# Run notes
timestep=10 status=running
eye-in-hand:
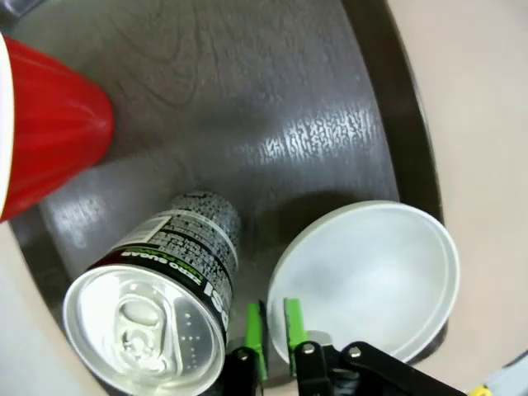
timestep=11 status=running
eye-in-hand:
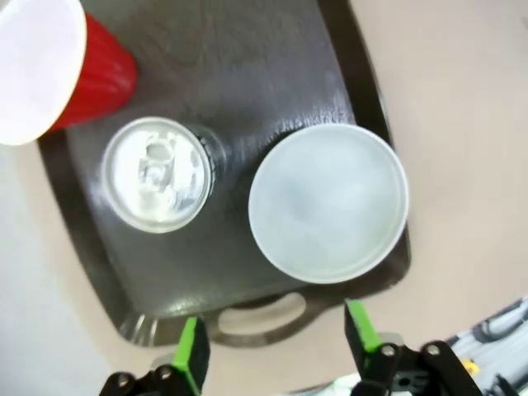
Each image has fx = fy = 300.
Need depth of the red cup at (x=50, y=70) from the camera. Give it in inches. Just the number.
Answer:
4.3
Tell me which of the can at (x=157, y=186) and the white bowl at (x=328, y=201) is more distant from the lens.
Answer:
white bowl
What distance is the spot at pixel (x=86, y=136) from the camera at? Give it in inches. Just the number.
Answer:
8.9
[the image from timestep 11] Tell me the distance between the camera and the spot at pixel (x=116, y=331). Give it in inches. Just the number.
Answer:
11.2
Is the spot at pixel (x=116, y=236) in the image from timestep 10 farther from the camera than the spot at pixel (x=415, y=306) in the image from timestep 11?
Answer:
Nope
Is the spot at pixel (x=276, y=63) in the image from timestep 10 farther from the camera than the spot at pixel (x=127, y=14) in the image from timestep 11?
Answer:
Nope
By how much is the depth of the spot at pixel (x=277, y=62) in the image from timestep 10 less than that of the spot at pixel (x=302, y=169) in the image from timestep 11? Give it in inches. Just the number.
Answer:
3.0
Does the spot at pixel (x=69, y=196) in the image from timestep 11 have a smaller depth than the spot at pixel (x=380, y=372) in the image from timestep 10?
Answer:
Nope
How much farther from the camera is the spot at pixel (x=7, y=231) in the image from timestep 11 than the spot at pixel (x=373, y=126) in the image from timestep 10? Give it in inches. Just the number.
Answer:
2.8
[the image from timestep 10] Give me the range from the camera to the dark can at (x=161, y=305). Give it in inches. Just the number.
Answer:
3.4
